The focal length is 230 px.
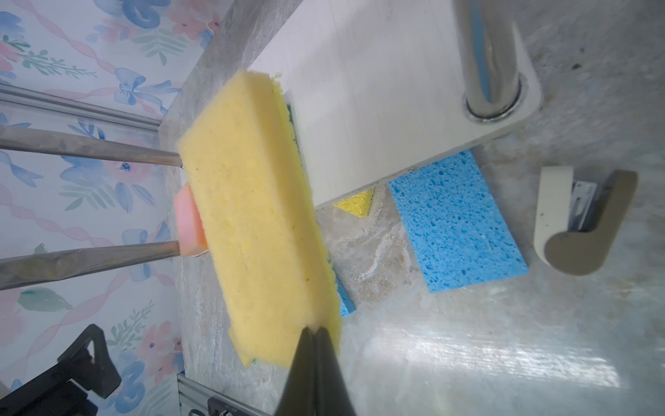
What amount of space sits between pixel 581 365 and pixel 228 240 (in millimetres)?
259

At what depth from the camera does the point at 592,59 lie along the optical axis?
16.5 cm

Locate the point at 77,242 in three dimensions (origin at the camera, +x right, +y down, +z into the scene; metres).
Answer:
(-0.610, 0.080, 0.590)

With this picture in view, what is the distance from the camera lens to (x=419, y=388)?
0.239 meters

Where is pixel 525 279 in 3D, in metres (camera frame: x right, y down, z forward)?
(0.168, 0.054, 0.188)

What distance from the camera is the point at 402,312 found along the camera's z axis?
0.250 meters

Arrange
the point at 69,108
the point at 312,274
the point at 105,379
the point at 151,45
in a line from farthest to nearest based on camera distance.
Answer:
1. the point at 69,108
2. the point at 151,45
3. the point at 105,379
4. the point at 312,274

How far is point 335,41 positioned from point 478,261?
0.757ft

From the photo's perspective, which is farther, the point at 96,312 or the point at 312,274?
the point at 96,312

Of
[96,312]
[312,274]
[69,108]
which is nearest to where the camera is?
[312,274]

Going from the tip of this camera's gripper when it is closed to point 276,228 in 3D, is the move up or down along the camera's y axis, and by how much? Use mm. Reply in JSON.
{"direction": "up", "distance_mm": 43}

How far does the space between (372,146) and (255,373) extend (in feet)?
1.407

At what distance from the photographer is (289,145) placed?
9.8 centimetres

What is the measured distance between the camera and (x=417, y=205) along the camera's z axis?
228 mm

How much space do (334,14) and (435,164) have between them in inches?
6.65

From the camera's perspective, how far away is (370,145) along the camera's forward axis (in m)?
0.205

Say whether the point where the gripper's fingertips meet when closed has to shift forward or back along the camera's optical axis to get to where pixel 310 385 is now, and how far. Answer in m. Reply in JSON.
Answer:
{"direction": "back", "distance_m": 0.030}

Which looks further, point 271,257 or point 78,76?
point 78,76

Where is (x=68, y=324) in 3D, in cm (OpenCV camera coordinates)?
(-58.3, 25.3, 54.2)

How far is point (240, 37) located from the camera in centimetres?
45.3

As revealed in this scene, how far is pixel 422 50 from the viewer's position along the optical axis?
0.177 m

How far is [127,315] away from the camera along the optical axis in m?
0.625

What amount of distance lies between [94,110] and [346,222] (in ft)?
2.661

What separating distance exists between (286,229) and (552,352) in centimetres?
23.1

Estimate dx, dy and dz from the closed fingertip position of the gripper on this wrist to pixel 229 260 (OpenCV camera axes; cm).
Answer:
(-4.8, -2.5, 2.8)

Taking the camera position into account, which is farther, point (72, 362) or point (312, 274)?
point (72, 362)

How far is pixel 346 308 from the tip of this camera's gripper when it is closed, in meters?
0.196
